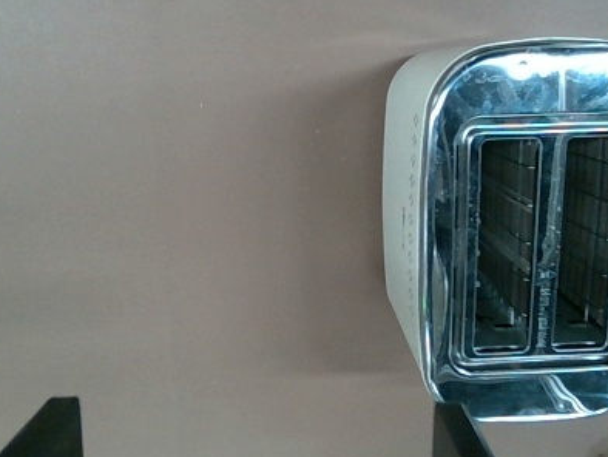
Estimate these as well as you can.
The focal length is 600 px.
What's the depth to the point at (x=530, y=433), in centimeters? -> about 61.7 cm
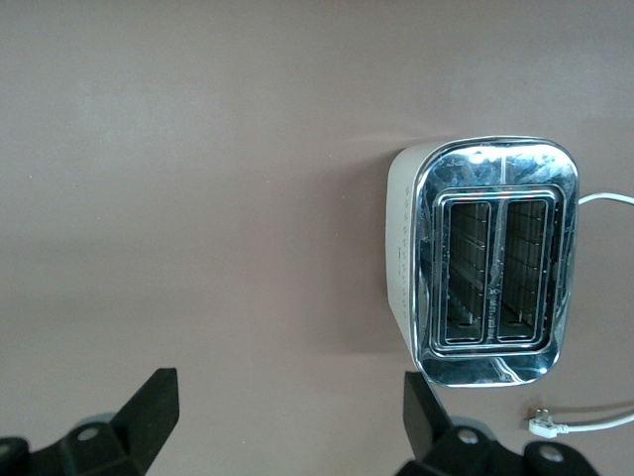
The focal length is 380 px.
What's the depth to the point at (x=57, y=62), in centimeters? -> about 49.1 cm
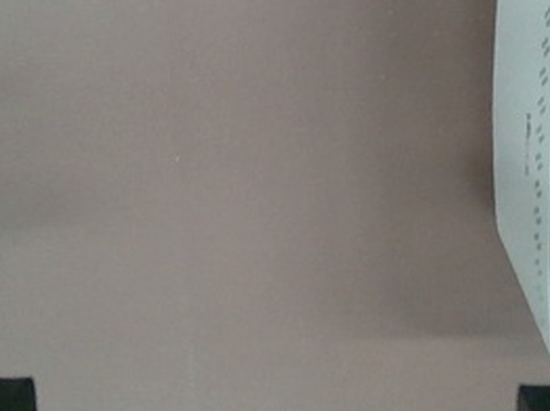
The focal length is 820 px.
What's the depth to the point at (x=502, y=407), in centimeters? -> about 58.3 cm
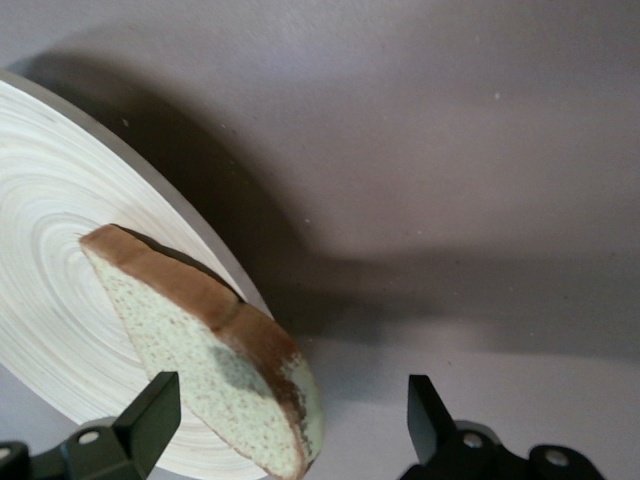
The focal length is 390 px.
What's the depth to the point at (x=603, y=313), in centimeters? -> about 14.8 cm
